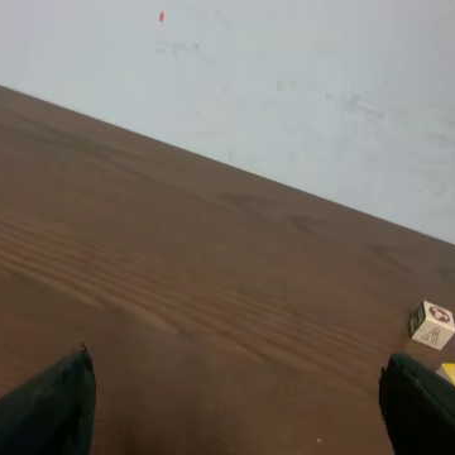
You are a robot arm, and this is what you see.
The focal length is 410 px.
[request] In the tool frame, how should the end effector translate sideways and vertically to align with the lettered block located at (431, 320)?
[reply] 182 mm to the right and 175 mm down.
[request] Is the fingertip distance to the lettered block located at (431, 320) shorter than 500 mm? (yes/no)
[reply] Yes.
